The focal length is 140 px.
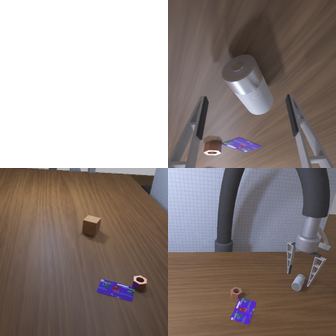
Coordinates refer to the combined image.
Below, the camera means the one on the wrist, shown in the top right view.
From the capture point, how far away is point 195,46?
4.97 inches

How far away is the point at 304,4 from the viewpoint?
0.10 m

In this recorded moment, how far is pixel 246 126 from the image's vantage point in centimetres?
25.6

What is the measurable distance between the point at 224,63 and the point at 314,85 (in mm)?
114

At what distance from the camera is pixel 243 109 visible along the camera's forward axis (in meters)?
0.21

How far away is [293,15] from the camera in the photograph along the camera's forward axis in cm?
11.1

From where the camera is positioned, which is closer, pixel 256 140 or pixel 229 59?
pixel 229 59

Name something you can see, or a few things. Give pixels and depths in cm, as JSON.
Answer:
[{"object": "nut", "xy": [212, 148], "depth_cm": 29.5}, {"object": "card", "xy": [241, 144], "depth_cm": 32.3}, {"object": "battery", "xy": [248, 84], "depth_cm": 12.0}]

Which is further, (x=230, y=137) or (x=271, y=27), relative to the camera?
(x=230, y=137)

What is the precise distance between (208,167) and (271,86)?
44.6cm

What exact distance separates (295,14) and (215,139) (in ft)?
0.89

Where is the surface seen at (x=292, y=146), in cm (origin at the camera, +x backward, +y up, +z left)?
(-35.6, -15.6, -10.2)

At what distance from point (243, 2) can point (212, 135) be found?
0.808ft

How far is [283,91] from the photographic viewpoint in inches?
7.26

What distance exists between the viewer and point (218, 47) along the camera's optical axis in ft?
0.42

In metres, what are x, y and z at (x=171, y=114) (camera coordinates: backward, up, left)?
(-0.209, -0.044, 0.119)

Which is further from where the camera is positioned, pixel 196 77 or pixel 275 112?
pixel 275 112

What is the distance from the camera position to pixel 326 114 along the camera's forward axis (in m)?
0.24
